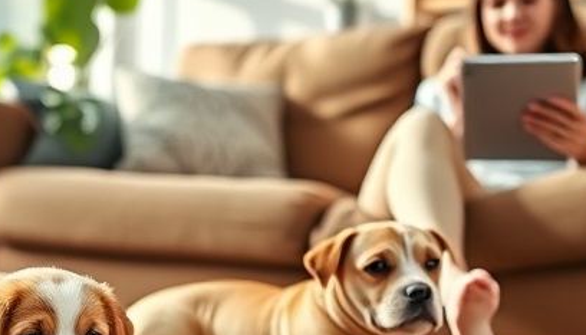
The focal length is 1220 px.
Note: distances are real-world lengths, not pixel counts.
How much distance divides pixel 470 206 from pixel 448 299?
2.08ft

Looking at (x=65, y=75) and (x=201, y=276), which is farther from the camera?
(x=65, y=75)

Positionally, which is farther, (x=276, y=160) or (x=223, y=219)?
(x=276, y=160)

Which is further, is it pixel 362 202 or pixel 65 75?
pixel 65 75

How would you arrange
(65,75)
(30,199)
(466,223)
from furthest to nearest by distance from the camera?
(65,75) → (30,199) → (466,223)

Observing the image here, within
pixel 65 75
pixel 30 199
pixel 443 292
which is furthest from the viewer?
pixel 65 75

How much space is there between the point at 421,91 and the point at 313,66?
1.72 ft

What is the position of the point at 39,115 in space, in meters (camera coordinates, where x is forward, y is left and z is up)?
(3.08, 0.64, 0.13)

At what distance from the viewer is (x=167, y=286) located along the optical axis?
2628 mm

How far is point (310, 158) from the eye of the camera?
3235 mm

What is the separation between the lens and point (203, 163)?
3.07 meters

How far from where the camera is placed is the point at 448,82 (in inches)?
103

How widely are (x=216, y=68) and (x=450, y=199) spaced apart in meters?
1.48

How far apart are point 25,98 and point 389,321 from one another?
5.93 feet

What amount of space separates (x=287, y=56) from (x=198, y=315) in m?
1.67

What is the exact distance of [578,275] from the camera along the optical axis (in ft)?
7.54

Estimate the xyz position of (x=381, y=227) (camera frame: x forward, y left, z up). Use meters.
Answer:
(1.61, -0.12, -0.08)

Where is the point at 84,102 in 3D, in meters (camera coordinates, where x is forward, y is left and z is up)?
(3.12, 0.54, 0.17)

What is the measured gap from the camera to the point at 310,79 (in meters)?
3.30

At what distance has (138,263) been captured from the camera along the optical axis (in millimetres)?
2682

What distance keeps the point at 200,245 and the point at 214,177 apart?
1.33 feet

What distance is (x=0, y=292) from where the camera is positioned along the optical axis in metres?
1.09

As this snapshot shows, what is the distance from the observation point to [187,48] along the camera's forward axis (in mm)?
3636
